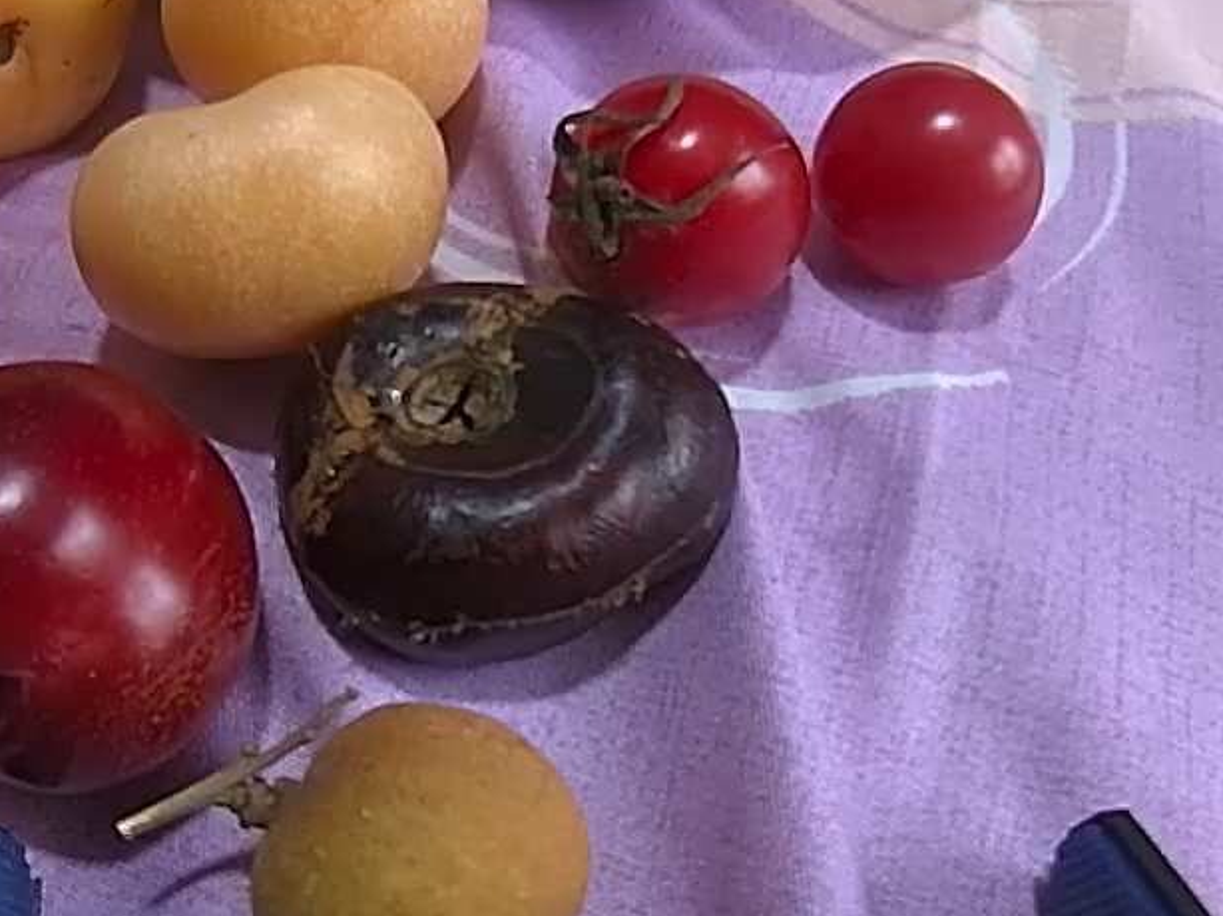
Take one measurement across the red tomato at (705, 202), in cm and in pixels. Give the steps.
True span ≈ 3.1 cm
Opposite edges: (553, 180), (809, 218)
Span in pixels = √((809 − 553)² + (218 − 180)²) = 259 px
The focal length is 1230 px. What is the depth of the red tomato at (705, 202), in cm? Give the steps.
Distance = focal length × true span / span in pixels = 1230 × 3.1 / 259 = 14.7 cm
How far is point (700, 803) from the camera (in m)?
0.120
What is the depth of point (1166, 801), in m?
0.120
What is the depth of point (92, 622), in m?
0.101
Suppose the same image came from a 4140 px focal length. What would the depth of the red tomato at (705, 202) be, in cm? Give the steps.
Distance = focal length × true span / span in pixels = 4140 × 3.1 / 259 = 49.6 cm
